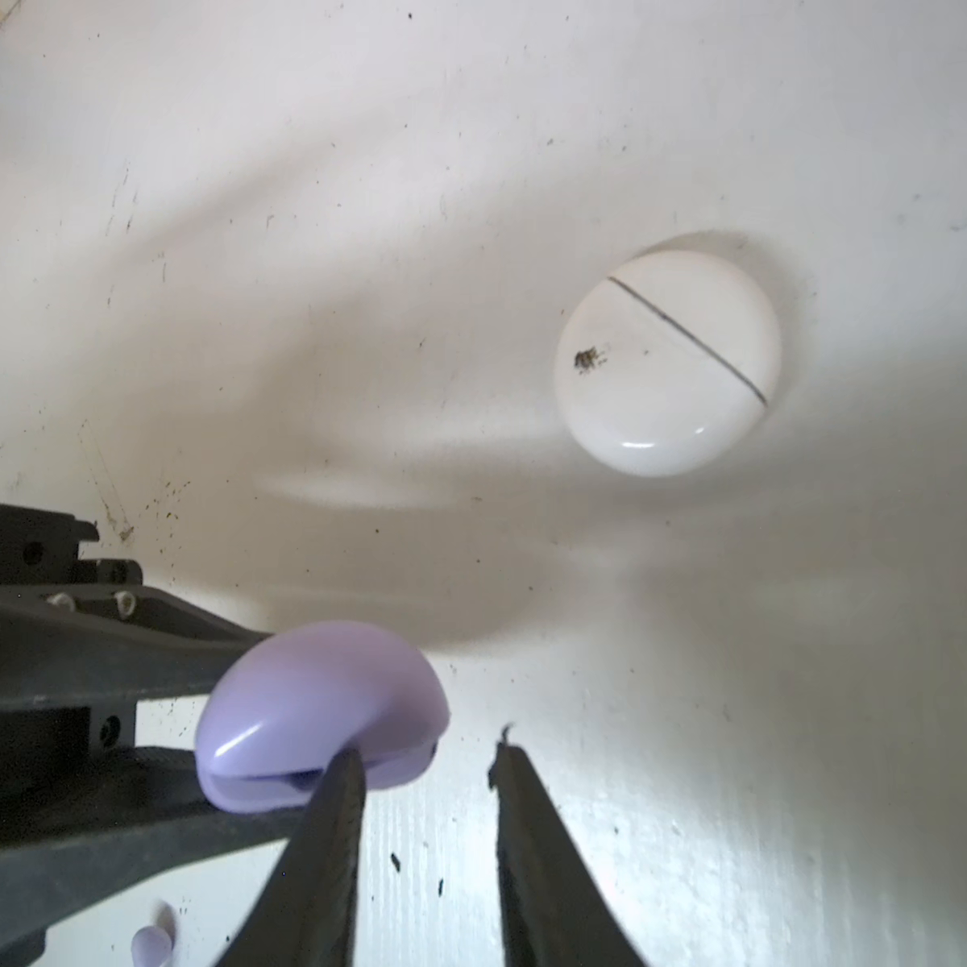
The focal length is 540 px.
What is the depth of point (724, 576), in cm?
12.7
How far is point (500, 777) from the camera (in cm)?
8.2
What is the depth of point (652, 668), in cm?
13.4
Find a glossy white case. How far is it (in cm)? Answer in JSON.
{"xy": [668, 363], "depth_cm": 11.9}
